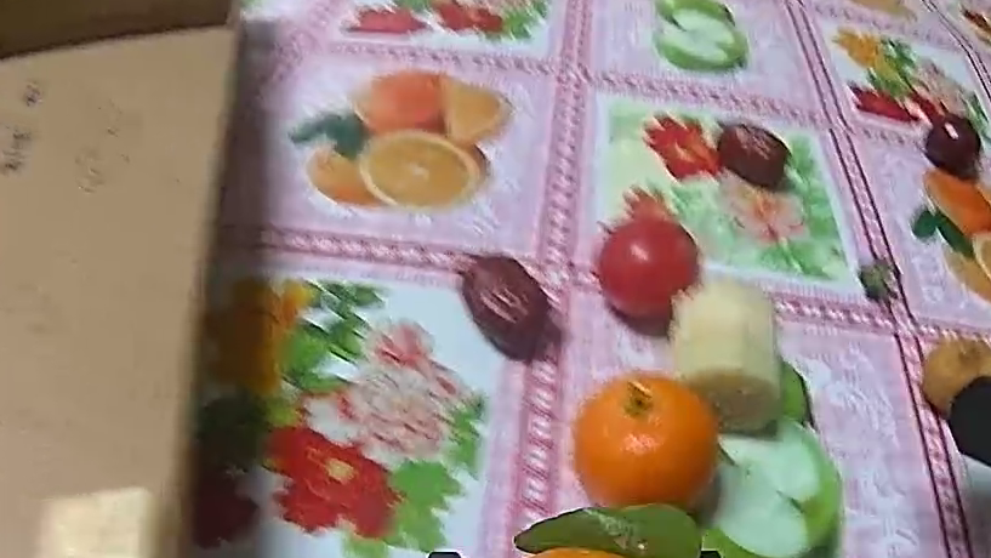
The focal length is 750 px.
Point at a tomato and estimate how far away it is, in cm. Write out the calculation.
Position in the image: (645, 261)
Opposite edges: (613, 308), (677, 223)
Apparent size = √((677 - 613)² + (308 - 223)²) = 106 px
Physical size ≈ 3.2 cm
Depth = focal length × physical size / apparent size = 750 × 3.2 / 106 = 22.6 cm
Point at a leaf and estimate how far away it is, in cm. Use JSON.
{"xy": [653, 535], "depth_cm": 11.6}
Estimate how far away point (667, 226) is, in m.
0.216
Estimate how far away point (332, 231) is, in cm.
23.2
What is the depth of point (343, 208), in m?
0.239
